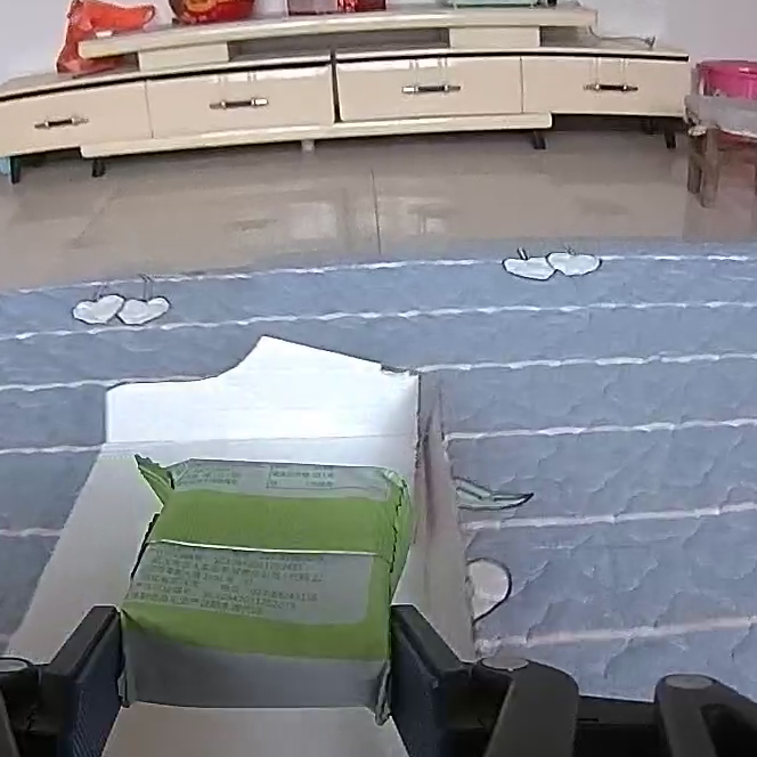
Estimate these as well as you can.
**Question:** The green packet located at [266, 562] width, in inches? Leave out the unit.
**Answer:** 1.6

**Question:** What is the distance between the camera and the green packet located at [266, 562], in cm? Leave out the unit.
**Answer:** 13.6

